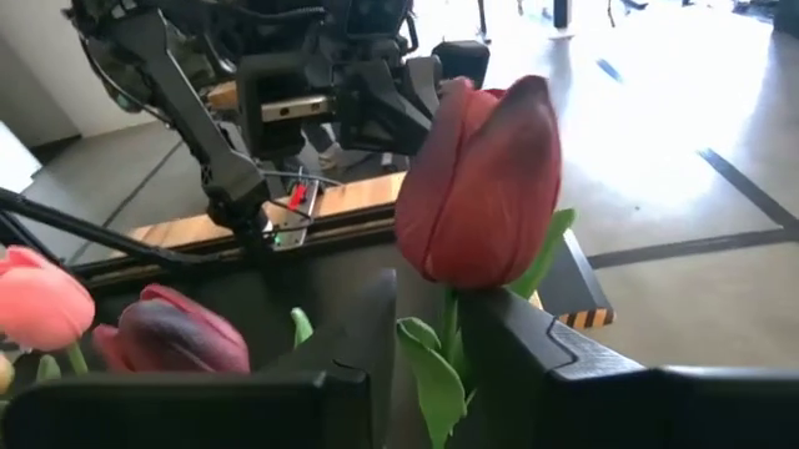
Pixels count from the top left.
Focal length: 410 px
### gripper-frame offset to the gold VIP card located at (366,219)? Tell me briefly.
I'd need a view that shows the gold VIP card, and this one doesn't.

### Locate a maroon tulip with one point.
(481,187)

